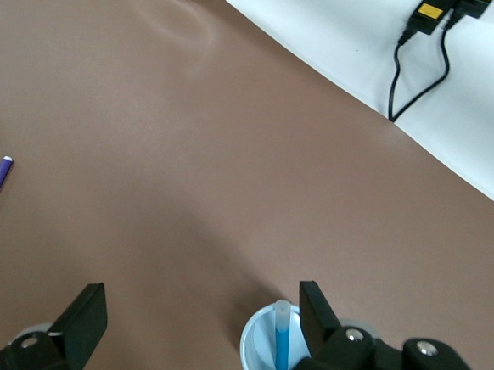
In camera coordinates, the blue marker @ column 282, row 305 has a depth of 32.9cm.
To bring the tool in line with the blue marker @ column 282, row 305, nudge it right.
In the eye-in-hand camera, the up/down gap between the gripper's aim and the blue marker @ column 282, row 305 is 9.8cm down.
